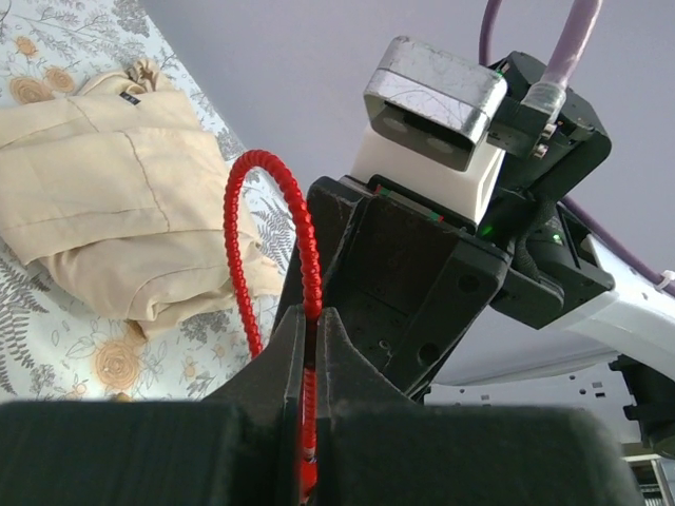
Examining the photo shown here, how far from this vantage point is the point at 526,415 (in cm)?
3.4

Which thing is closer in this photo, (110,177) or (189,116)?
(110,177)

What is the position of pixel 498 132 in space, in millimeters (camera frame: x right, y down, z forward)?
(56, -42, 160)

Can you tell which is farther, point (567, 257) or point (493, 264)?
point (567, 257)

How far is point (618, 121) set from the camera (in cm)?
57.8

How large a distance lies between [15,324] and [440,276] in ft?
1.081

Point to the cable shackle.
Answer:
[230,237]

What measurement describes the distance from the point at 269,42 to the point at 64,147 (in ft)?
1.194

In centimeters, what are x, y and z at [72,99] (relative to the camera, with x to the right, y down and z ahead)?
(-24.7, -14.3, 41.0)

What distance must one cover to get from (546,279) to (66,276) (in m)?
0.343

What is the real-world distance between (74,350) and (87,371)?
0.020m

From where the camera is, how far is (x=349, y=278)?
0.690 feet

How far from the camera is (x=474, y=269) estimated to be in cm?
17.0

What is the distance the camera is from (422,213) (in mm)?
185

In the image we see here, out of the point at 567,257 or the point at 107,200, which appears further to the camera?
the point at 107,200

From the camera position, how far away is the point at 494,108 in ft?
0.482

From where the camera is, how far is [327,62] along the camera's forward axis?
634mm

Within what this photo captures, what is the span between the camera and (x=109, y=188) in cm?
38.1
